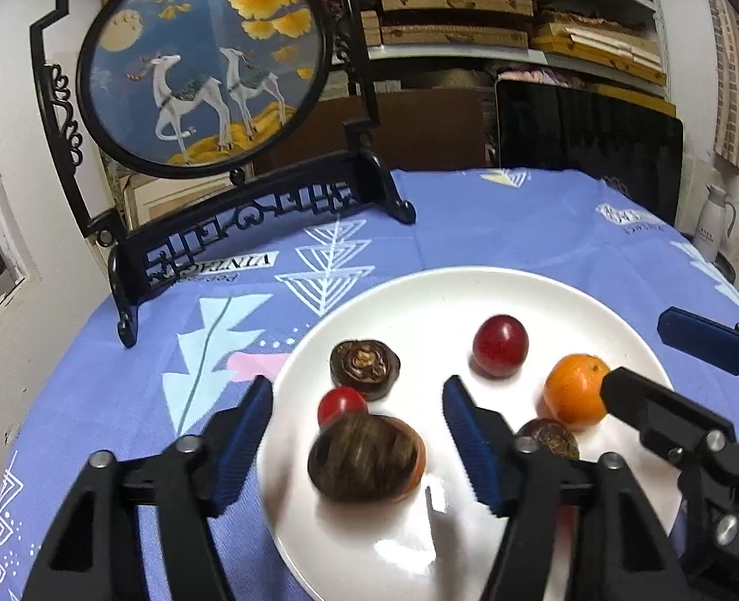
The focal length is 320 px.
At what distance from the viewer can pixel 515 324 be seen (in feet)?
0.609

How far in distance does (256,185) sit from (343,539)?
366 millimetres

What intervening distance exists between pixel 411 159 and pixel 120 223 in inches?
37.93

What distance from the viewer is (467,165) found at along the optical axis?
103.6 cm

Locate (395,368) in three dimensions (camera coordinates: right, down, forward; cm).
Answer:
(1.7, 4.2, 19.8)

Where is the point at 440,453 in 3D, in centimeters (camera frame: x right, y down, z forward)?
(4.1, 8.6, 16.3)

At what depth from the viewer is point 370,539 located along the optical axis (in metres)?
0.127

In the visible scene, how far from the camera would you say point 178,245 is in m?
0.335

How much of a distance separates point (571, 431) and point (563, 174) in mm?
561

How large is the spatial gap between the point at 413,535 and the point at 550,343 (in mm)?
162

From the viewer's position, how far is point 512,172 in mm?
531

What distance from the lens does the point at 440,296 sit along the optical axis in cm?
24.4

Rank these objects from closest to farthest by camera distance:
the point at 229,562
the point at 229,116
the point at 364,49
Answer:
the point at 229,562 → the point at 229,116 → the point at 364,49

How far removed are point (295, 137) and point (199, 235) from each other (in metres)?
0.824

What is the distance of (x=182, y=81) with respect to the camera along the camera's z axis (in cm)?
24.2

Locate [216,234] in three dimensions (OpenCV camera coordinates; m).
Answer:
(-0.188, -0.082, 0.356)

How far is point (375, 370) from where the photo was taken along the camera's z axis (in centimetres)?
18.8

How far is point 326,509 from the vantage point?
13.8 centimetres

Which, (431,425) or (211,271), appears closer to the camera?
(431,425)

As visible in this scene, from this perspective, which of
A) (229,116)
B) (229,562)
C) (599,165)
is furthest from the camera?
(599,165)

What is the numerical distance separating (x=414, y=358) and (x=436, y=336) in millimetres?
25

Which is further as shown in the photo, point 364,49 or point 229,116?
point 364,49

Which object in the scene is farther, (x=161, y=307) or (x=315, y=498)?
(x=161, y=307)
